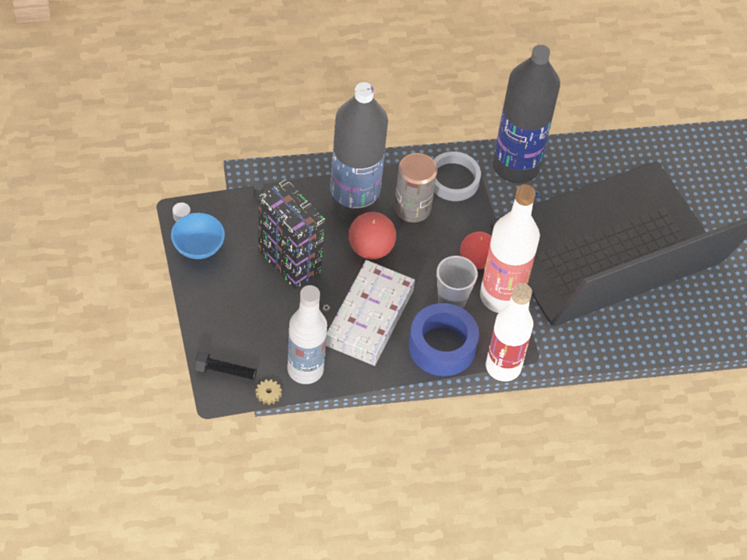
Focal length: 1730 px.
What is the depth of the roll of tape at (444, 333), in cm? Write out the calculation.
True size ≈ 12.2 cm
Edges: (435, 374), (451, 304)
Size in the image = √((451 - 435)² + (374 - 304)²) = 72 px
Depth = focal length × true size / size in the image = 1730 × 12.2 / 72 = 293.1 cm
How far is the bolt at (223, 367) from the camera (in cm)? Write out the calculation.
True size ≈ 10.2 cm
Edges: (195, 360), (255, 375)
Size in the image = √((255 - 195)² + (375 - 360)²) = 62 px
Depth = focal length × true size / size in the image = 1730 × 10.2 / 62 = 284.6 cm
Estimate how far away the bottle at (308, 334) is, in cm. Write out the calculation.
True size ≈ 5.8 cm
Edges: (288, 334), (325, 335)
Size in the image = √((325 - 288)² + (335 - 334)²) = 37 px
Depth = focal length × true size / size in the image = 1730 × 5.8 / 37 = 271.2 cm
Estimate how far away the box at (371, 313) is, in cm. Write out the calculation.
True size ≈ 9.5 cm
Edges: (344, 299), (394, 325)
Size in the image = √((394 - 344)² + (325 - 299)²) = 56 px
Depth = focal length × true size / size in the image = 1730 × 9.5 / 56 = 293.5 cm
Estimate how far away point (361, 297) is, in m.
2.911
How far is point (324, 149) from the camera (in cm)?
401.9
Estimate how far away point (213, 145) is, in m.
4.004
